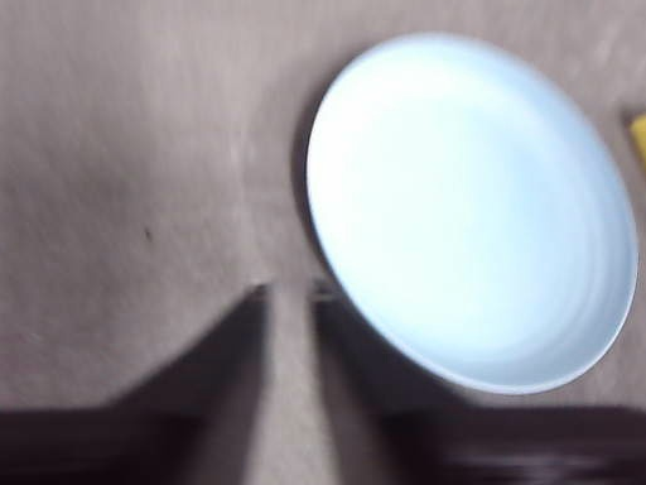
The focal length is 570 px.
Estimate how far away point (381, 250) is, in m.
0.30
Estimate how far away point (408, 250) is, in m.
0.31
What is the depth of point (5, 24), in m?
0.29
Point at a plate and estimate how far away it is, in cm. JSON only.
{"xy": [471, 206], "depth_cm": 33.4}
